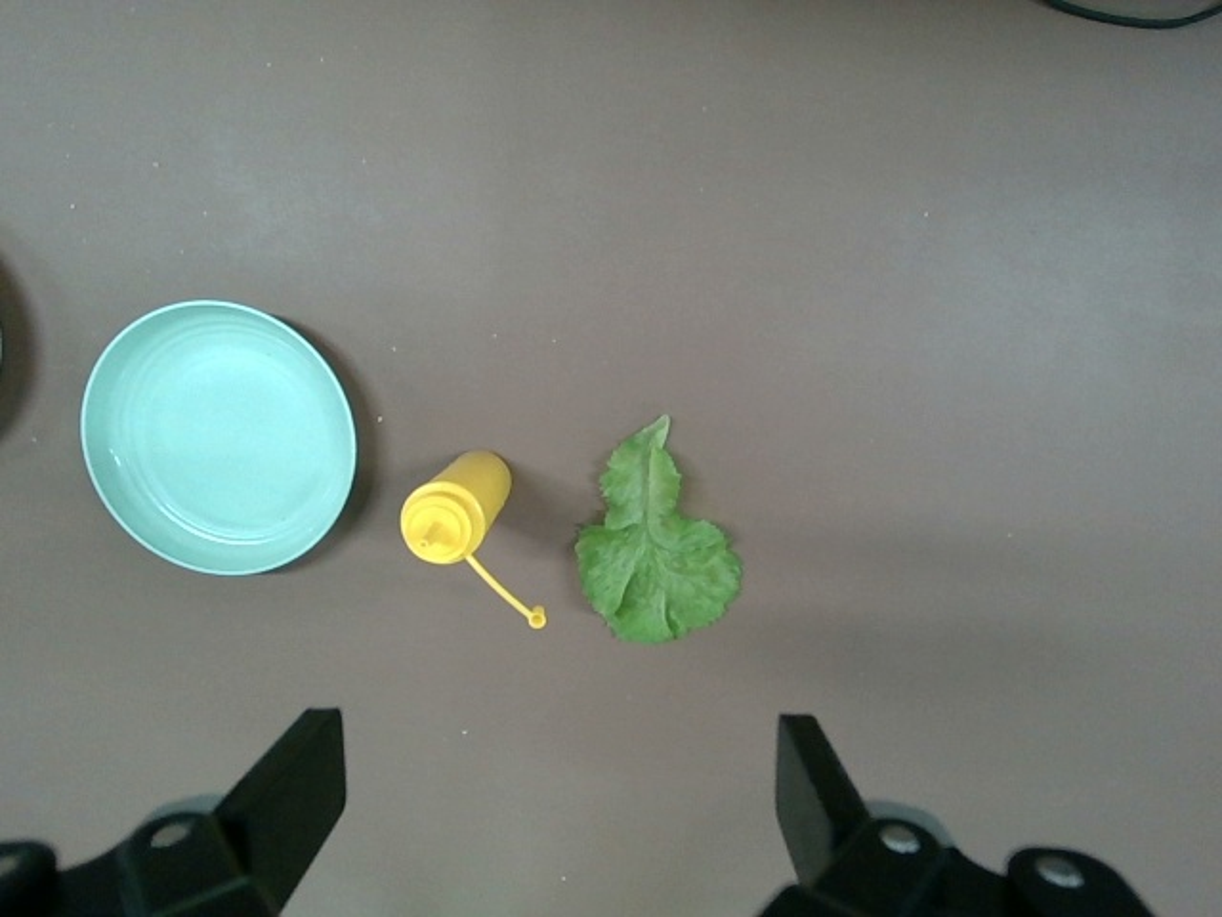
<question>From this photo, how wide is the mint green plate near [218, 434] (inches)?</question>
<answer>7.7 in</answer>
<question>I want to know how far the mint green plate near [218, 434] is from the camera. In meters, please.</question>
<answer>0.545 m</answer>
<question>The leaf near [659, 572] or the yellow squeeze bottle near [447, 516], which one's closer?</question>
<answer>the yellow squeeze bottle</answer>
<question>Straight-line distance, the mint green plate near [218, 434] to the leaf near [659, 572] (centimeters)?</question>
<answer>34.3 cm</answer>
